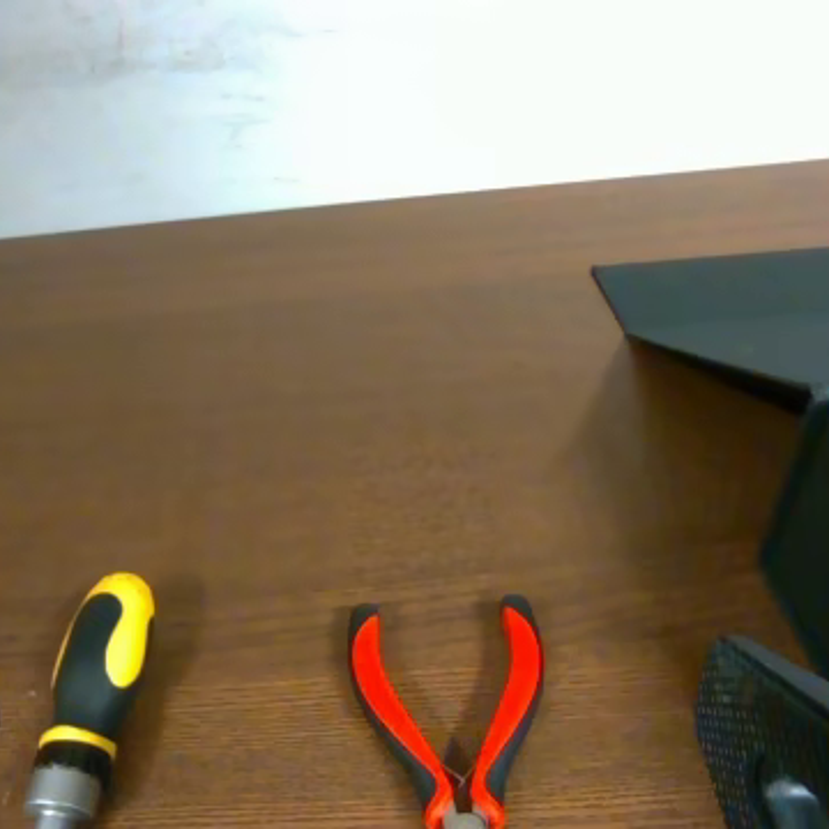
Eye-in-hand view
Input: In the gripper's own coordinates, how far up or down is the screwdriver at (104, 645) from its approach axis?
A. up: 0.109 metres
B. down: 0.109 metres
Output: B
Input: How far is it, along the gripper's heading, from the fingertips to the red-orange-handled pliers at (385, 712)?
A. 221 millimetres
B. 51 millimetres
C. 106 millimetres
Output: C
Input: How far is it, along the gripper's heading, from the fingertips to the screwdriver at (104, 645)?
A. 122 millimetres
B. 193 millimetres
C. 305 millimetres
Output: A
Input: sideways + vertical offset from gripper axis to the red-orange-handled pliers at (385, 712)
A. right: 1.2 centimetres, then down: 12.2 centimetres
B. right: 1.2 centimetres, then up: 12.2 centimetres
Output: A
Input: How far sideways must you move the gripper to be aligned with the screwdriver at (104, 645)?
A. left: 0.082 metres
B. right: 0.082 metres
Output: A
